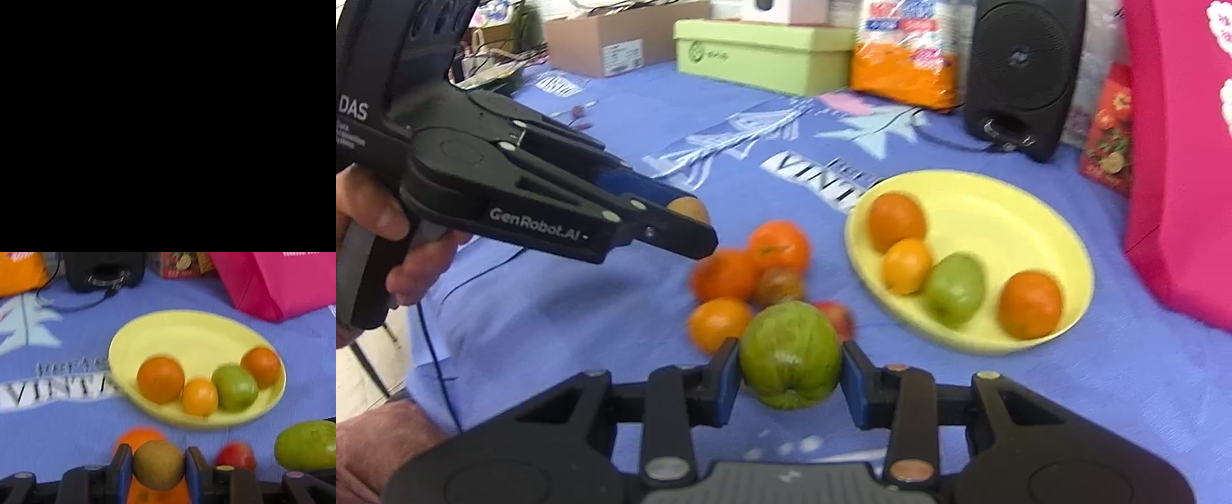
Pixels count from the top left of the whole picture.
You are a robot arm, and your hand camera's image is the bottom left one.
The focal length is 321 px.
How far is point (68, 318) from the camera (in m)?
0.396
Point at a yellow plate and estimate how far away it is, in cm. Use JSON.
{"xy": [190, 338], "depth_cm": 38.6}
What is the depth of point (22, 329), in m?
0.371
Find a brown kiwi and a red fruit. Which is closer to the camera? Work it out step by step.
Brown kiwi: at (158, 465), depth ≈ 13.8 cm
Red fruit: at (235, 456), depth ≈ 21.6 cm
Comparison: 13.8 < 21.6
Closer: brown kiwi
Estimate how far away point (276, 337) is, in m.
0.408
